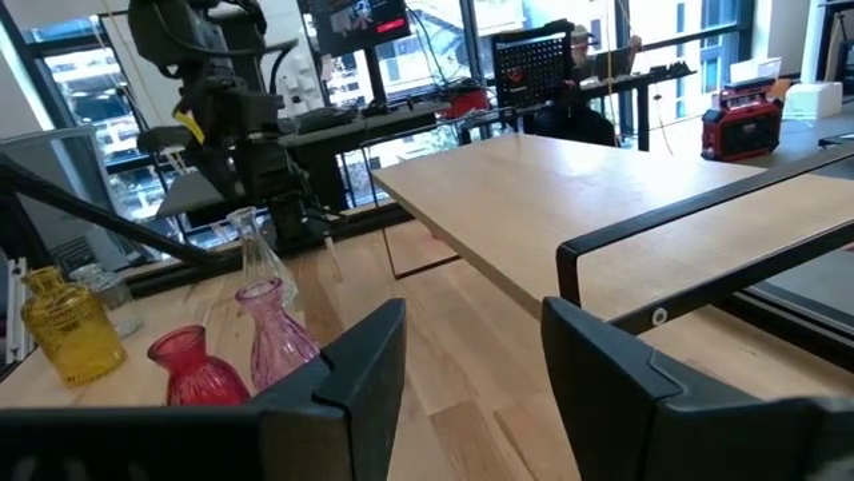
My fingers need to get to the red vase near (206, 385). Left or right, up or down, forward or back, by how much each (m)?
0.168 to the left, then 0.141 down, then 0.145 forward

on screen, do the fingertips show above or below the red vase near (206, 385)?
above

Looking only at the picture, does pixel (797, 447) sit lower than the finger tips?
yes

